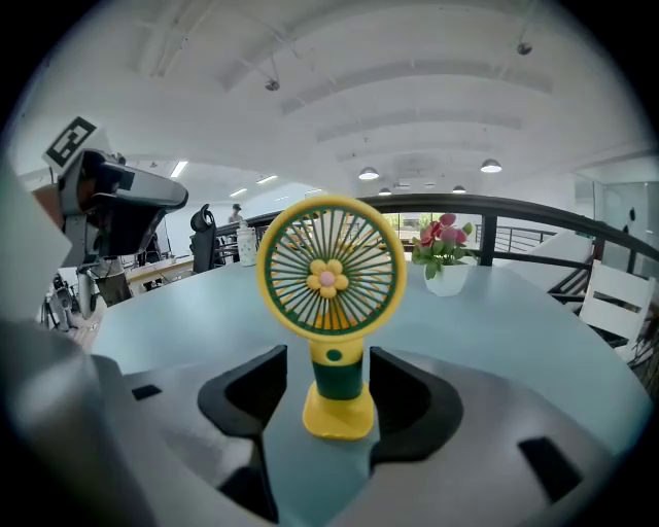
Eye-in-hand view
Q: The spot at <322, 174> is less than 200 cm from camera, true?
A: Nope.
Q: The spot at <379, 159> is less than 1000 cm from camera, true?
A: Yep.
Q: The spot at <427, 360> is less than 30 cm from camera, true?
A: Yep.
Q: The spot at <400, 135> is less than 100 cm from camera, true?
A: Nope.
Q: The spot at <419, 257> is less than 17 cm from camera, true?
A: Nope.
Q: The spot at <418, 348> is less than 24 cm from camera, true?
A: Yep.
